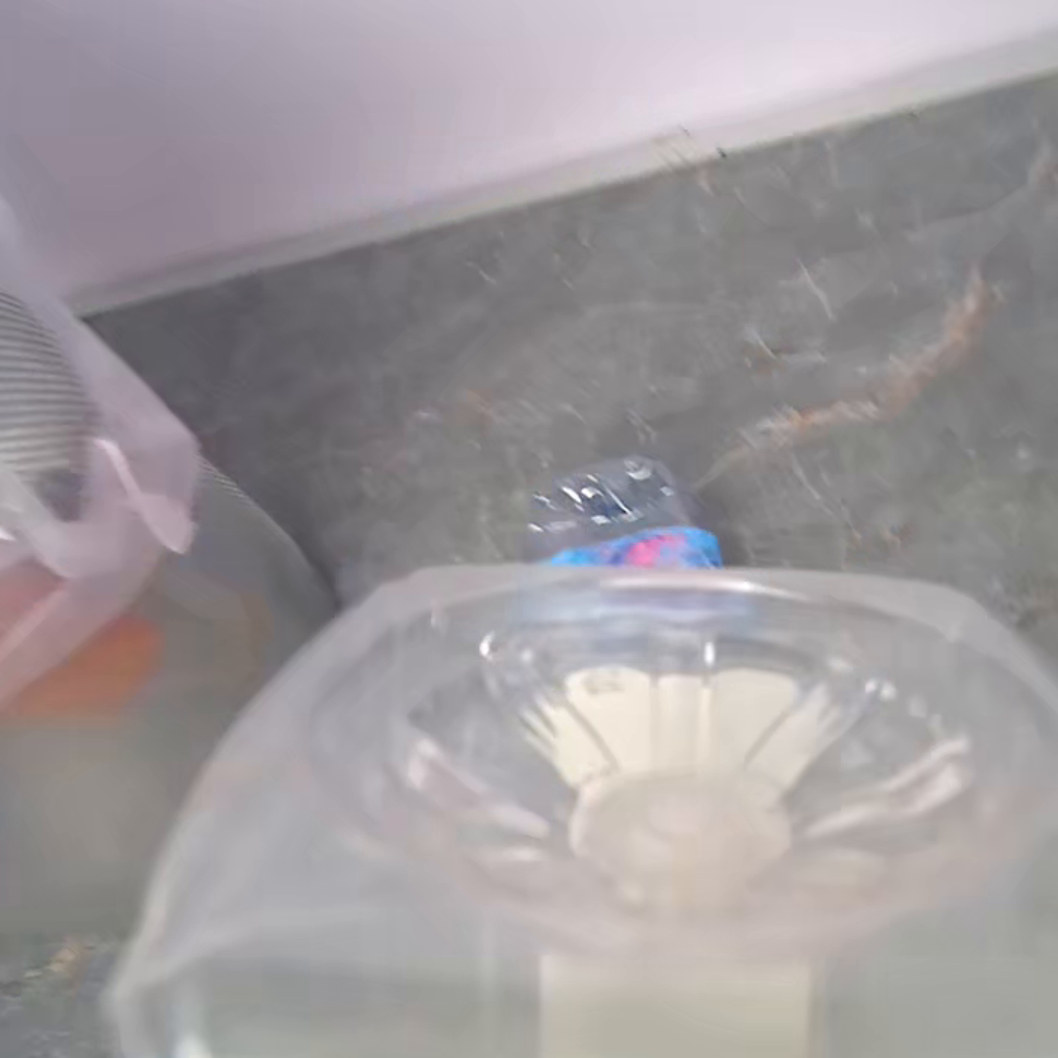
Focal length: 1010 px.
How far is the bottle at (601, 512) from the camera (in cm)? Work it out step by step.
Real size: about 7.2 cm
Opposite edges: (528, 512), (692, 512)
Size in pixels = 692 - 528 = 164 px
Depth = focal length * real size / size in pixels = 1010 * 7.2 / 164 = 44.3 cm
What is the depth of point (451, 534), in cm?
50.9
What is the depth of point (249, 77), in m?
0.506
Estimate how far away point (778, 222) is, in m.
0.511
